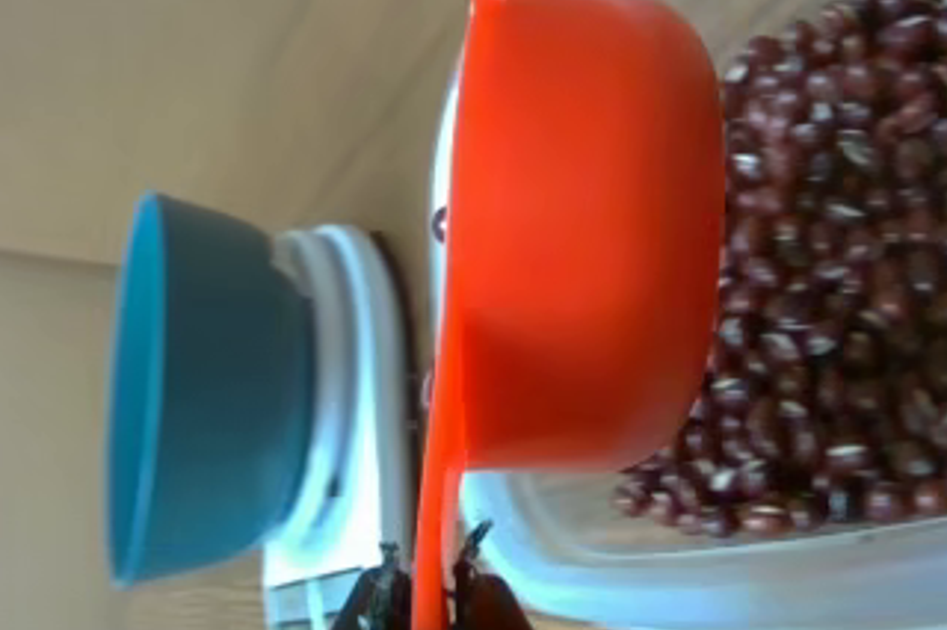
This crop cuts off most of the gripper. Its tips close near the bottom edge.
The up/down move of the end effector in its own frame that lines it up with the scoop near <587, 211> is 0.038 meters up.
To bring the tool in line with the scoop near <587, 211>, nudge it right.
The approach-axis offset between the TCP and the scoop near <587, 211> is 0.014 meters.
